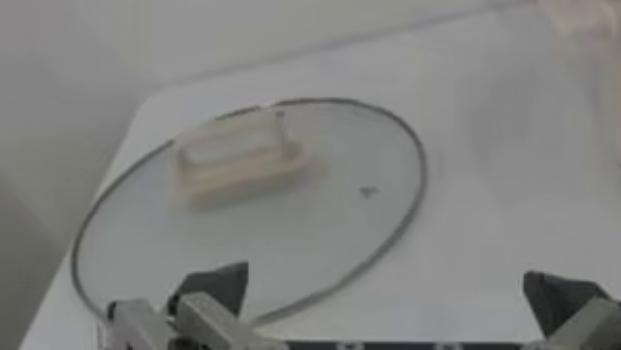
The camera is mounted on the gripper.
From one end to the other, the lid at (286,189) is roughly 26.9cm.
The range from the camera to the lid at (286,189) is 51.8cm.
